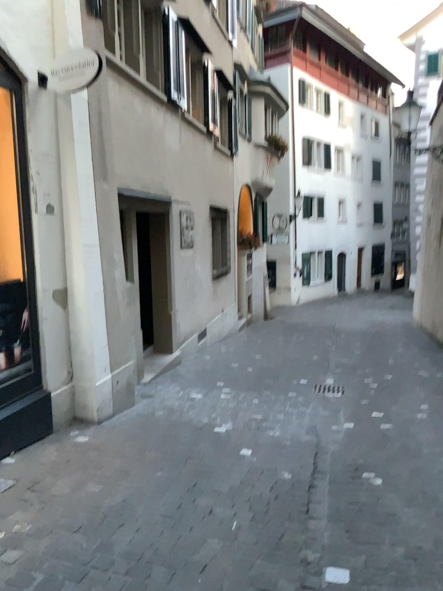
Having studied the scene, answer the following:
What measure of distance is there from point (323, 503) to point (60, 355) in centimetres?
231

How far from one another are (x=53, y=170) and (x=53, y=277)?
2.74 feet

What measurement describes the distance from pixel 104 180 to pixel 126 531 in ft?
9.53

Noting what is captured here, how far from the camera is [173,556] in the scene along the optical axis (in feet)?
7.24

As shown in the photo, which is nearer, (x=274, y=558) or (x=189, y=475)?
(x=274, y=558)

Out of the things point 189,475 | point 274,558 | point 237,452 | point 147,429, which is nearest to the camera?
point 274,558

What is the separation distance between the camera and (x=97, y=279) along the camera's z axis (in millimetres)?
4102

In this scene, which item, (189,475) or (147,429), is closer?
(189,475)

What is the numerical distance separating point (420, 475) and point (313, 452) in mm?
747

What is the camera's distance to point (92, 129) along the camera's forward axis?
408 centimetres

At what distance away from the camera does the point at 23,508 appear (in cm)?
257

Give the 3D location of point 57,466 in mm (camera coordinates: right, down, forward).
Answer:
(-1048, 1140, 3148)

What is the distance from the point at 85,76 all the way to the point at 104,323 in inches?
76.1

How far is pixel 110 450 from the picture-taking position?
11.4 feet

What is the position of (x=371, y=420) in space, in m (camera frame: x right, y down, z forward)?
(1.35, 1.17, 4.37)

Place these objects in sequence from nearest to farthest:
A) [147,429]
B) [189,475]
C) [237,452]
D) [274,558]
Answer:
[274,558]
[189,475]
[237,452]
[147,429]

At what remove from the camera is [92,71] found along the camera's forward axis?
3.41 meters

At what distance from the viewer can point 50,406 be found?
12.5 ft

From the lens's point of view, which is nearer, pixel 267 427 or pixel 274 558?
pixel 274 558

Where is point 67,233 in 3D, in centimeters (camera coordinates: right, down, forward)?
(-124, -45, 394)

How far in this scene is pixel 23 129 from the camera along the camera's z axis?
351cm

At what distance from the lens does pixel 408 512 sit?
8.82 ft

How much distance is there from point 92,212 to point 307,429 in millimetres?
2558
